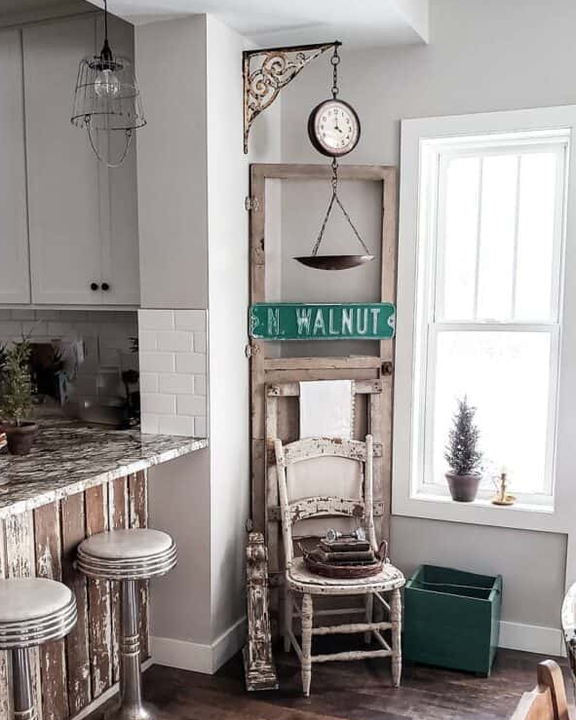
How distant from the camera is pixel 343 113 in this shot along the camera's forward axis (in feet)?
11.4

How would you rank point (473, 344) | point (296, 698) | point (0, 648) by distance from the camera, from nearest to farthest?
point (0, 648) → point (296, 698) → point (473, 344)

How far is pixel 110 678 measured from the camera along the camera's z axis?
3153mm

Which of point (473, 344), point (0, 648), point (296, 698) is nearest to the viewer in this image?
point (0, 648)

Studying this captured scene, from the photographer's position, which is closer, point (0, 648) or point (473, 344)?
point (0, 648)

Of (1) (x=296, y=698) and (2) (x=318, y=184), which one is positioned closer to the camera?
(1) (x=296, y=698)

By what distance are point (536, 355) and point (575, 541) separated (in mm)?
778

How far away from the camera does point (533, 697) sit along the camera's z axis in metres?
1.22

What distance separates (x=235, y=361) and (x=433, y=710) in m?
1.54

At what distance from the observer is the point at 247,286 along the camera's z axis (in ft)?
11.8

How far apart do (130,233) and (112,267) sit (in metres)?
0.17

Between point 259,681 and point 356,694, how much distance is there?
1.20 feet

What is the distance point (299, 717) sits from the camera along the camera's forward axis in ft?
9.83

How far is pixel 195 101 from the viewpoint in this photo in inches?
125

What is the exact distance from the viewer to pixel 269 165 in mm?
3580

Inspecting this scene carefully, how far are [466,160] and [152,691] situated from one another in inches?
98.9

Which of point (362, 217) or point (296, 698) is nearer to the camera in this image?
point (296, 698)

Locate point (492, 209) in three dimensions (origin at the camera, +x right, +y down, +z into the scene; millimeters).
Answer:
(858, -629, 3662)

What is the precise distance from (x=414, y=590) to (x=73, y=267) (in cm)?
195

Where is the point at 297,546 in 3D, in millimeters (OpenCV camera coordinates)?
(43, 813, 3692)

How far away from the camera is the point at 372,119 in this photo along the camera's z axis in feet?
12.0

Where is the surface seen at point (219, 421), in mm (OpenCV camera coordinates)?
(-271, 244, 3364)

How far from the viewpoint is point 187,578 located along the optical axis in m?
3.37
